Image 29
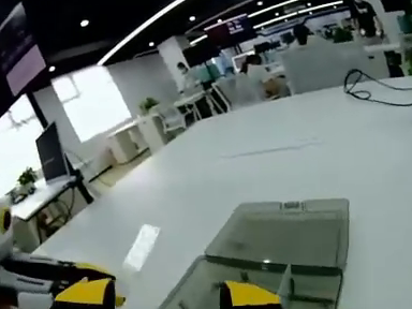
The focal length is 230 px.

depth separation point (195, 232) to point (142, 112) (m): 3.9
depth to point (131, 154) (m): 4.6
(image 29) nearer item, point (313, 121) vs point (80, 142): point (313, 121)
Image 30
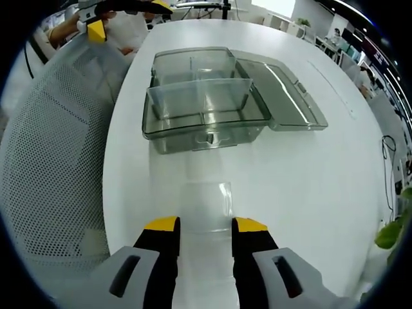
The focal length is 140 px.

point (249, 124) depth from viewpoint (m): 0.1
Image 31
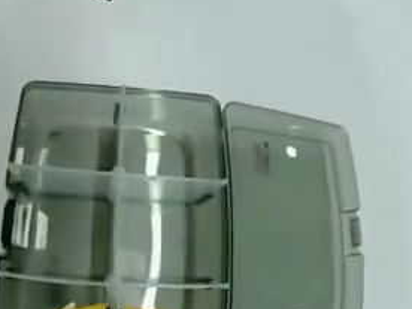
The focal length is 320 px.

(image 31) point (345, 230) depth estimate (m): 0.2
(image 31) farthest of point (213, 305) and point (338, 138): point (338, 138)
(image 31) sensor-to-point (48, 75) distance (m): 0.2
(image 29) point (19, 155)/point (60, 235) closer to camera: point (60, 235)
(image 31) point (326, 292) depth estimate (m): 0.2
